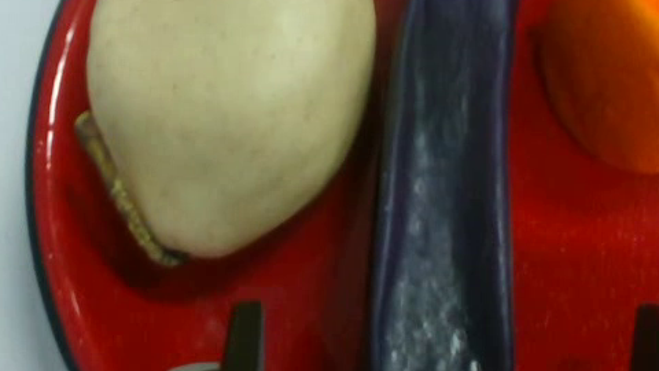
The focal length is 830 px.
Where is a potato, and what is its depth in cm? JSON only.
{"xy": [225, 69], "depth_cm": 19.4}
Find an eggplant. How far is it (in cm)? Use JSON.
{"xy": [442, 261], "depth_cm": 19.9}
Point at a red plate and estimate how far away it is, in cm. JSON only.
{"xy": [580, 261], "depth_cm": 22.7}
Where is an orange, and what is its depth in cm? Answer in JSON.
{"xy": [648, 47], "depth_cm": 19.3}
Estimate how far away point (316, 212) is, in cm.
24.0
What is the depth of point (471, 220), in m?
0.201
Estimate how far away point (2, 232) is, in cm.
25.5
